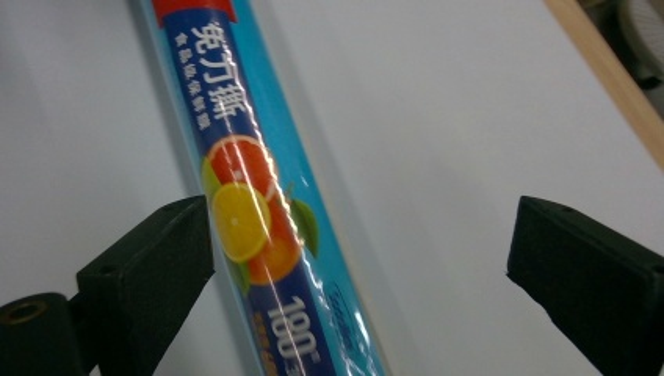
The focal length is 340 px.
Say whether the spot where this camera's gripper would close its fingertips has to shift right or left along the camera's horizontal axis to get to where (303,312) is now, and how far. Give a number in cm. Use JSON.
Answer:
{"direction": "left", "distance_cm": 1.9}

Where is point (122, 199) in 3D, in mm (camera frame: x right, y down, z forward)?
(-105, 6, 170)

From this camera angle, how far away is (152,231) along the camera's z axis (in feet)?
0.235

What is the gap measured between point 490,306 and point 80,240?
23.0cm

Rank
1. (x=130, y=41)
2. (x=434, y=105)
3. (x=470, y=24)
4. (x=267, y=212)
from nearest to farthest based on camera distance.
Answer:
(x=267, y=212)
(x=130, y=41)
(x=434, y=105)
(x=470, y=24)

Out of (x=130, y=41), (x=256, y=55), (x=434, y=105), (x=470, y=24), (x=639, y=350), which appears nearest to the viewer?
(x=639, y=350)

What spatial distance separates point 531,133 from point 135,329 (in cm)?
29.7

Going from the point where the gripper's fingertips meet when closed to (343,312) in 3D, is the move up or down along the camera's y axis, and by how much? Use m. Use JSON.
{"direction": "down", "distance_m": 0.039}

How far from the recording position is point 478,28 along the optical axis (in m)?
0.296

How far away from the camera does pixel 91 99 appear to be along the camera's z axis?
0.182 m

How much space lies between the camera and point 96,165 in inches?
6.75

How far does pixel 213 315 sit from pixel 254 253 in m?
0.059

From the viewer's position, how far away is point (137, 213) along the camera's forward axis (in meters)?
0.170

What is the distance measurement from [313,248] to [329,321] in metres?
0.028

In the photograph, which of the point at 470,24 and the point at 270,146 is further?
the point at 470,24

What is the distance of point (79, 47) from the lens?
0.619 ft

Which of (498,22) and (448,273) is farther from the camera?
(498,22)

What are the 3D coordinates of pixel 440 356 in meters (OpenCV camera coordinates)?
(0.063, 0.096, 0.193)

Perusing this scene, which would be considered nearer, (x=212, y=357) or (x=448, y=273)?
(x=212, y=357)

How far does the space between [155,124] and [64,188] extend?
0.054 meters

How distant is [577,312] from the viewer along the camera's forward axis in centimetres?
7.4

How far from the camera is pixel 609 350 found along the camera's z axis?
66 mm

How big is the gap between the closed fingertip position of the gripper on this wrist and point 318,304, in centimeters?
4.0

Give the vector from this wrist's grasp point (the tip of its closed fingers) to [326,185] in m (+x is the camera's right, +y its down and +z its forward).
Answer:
(-0.011, -0.010, 0.094)

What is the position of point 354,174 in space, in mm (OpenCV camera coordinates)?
(15, -9, 214)

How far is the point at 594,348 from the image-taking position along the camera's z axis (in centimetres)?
7.0

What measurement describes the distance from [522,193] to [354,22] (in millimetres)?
178
